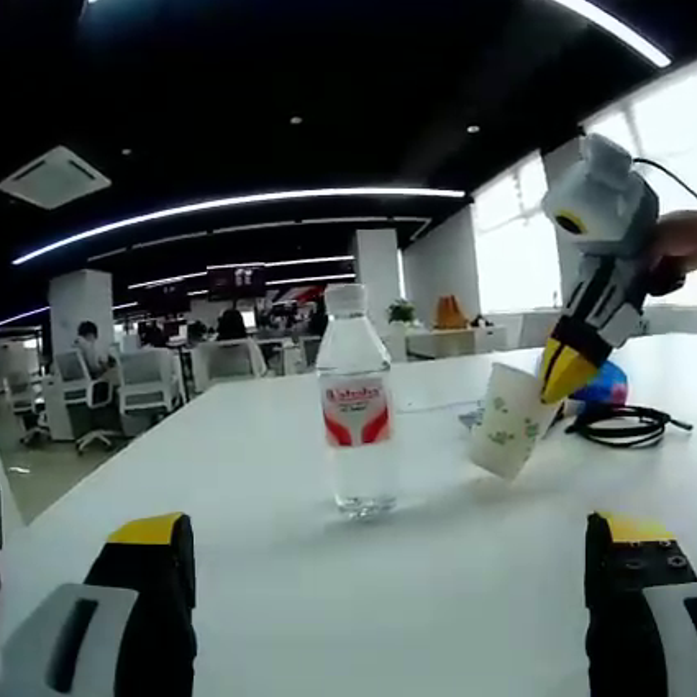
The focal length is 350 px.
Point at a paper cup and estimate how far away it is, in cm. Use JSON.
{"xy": [504, 440], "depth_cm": 27.8}
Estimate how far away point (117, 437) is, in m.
2.56
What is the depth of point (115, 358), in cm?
237.9
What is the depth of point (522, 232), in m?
3.76
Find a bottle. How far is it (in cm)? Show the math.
Location: (355, 359)
Edges: (322, 403), (391, 398)
Apparent size = √((391 − 322)² + (403 − 398)²) = 69 px
Real size ≈ 4.8 cm
Distance from the camera = focal length × real size / apparent size = 350 × 4.8 / 69 = 24.3 cm
